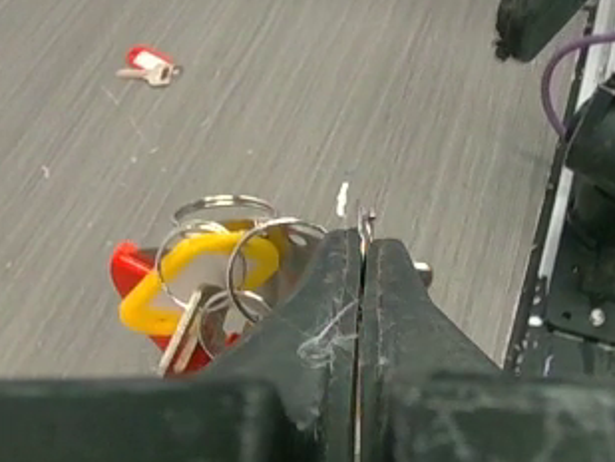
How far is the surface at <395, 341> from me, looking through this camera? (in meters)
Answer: 0.093
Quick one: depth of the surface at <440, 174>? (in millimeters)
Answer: 623
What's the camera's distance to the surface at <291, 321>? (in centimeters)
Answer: 10.1
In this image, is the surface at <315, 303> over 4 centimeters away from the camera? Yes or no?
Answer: Yes
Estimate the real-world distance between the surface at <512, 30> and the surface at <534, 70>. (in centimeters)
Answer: 60.1
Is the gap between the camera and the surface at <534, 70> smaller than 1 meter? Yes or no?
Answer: Yes
